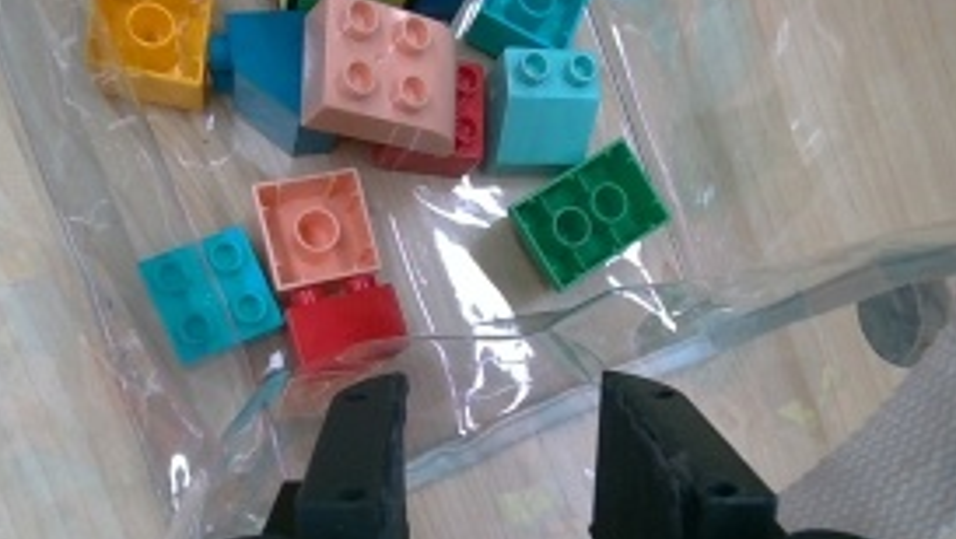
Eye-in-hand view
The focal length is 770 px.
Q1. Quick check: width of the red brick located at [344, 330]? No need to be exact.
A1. 0.03 meters

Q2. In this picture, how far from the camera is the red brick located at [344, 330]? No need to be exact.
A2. 0.22 meters

